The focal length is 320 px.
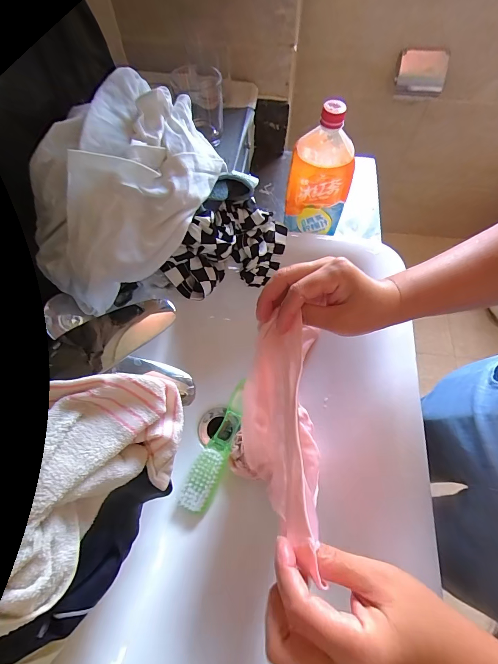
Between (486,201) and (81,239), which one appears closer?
(81,239)

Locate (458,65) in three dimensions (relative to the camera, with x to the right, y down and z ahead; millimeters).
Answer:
(592, -753, 910)

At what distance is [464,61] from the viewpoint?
905mm

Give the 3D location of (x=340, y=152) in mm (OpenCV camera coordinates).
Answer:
(139, -272, 488)

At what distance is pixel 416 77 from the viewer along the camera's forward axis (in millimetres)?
910

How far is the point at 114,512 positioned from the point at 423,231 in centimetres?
162.1

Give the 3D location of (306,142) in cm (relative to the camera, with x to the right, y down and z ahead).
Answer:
(8.5, -27.9, 47.3)

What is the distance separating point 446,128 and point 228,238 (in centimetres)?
107.3

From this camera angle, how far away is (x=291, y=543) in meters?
0.213

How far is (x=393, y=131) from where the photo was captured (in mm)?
1030

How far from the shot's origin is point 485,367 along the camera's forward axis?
0.421 m

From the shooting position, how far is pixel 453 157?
1.149 meters

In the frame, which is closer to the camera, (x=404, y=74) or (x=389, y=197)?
(x=404, y=74)

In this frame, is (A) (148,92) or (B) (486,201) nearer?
(A) (148,92)

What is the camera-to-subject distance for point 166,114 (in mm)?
359

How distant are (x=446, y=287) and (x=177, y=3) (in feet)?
2.206

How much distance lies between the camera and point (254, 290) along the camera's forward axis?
0.481 metres

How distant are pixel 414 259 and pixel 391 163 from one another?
0.578 metres

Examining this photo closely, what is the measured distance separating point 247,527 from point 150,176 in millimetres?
426

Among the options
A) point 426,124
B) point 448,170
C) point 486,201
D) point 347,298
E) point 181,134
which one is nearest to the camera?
point 347,298

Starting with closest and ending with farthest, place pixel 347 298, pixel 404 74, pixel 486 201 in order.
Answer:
pixel 347 298, pixel 404 74, pixel 486 201

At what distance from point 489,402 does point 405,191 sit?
115.8 cm

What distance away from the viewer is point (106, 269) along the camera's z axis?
0.330 metres
